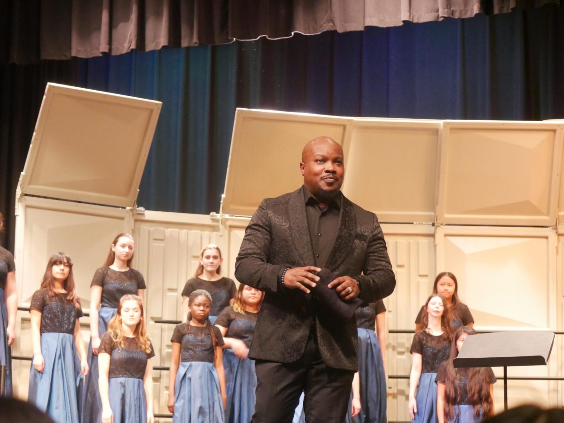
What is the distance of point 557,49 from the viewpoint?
13.0m

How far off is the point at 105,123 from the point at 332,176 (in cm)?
638

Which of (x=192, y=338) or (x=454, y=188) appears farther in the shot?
(x=454, y=188)

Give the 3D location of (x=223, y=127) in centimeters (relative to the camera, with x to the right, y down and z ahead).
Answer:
(-53, -76, 1399)

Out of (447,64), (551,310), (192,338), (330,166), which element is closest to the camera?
(330,166)

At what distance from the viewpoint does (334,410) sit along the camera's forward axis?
423 cm

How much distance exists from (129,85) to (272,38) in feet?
9.56

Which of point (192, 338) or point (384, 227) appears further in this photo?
point (384, 227)

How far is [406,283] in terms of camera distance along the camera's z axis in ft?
38.1

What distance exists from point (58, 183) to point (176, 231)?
124cm

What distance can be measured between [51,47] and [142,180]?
1.99m

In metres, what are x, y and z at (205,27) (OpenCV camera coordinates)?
(-0.58, -1.38, 11.63)

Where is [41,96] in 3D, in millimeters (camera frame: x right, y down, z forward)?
(-2170, -1037, 13922)

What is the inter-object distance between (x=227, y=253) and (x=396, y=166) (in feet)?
4.71

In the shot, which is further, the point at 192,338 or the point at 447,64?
the point at 447,64

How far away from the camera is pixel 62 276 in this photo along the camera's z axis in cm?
958

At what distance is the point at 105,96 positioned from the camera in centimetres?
1044

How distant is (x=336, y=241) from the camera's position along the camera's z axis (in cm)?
440

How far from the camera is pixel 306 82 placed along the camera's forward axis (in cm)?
1400

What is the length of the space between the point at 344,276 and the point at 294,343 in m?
0.25

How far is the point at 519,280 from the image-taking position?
1141cm

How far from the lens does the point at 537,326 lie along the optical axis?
11273 millimetres

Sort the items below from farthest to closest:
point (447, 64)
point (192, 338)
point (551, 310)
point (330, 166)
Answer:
point (447, 64), point (551, 310), point (192, 338), point (330, 166)
